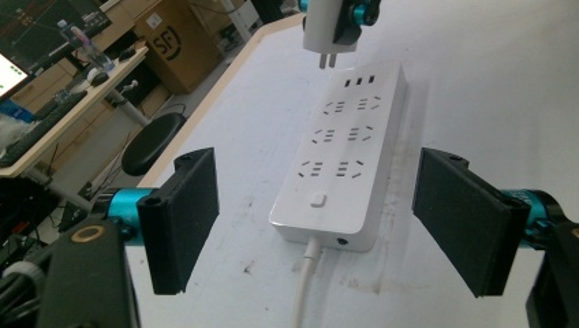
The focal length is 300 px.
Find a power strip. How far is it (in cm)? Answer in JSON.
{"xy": [328, 205], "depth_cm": 24.1}
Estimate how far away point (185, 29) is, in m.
2.554
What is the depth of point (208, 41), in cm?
275.1
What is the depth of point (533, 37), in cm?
29.9
